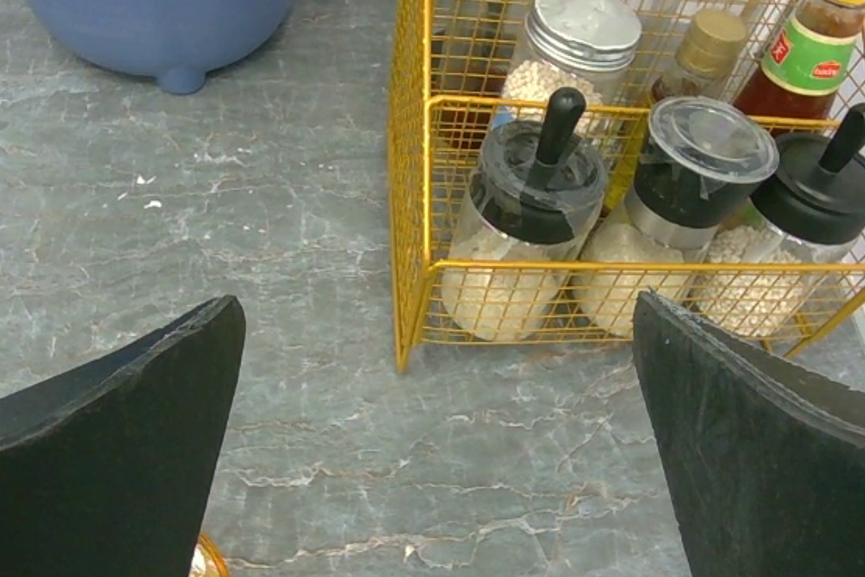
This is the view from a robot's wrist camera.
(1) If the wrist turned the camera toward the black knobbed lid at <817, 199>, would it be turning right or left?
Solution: right
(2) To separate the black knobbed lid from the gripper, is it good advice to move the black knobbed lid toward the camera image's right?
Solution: yes
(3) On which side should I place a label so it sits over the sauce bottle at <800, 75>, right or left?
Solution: right
